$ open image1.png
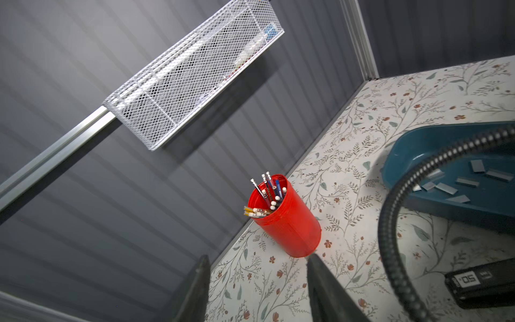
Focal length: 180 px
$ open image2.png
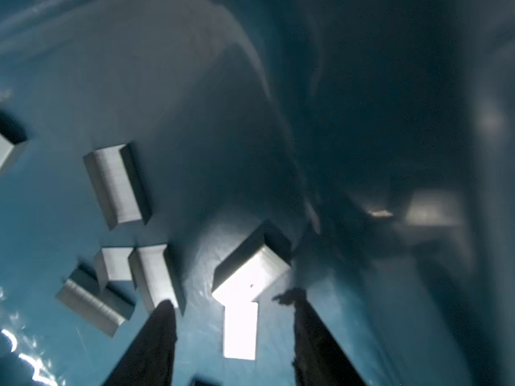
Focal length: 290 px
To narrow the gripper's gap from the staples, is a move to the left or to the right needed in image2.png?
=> left
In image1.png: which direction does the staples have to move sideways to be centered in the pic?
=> left
